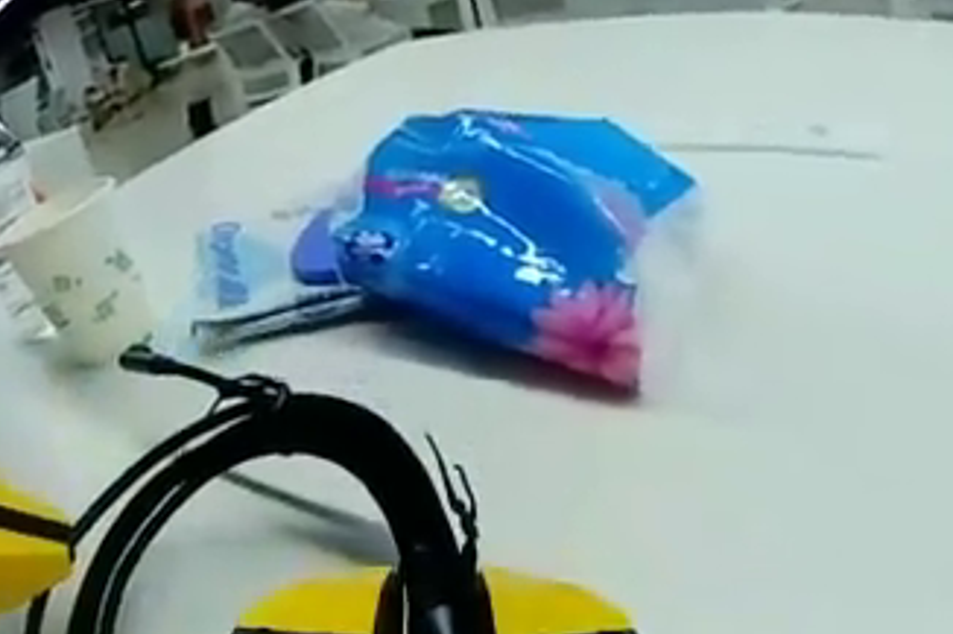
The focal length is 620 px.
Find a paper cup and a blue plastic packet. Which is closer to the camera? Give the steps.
Paper cup: at (65, 249), depth: about 26.5 cm
Blue plastic packet: at (501, 226), depth: about 21.9 cm
Depths: 21.9 < 26.5
Closer to the camera: blue plastic packet
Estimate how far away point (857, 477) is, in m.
0.141
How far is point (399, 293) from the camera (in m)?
0.236
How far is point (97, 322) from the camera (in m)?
0.291
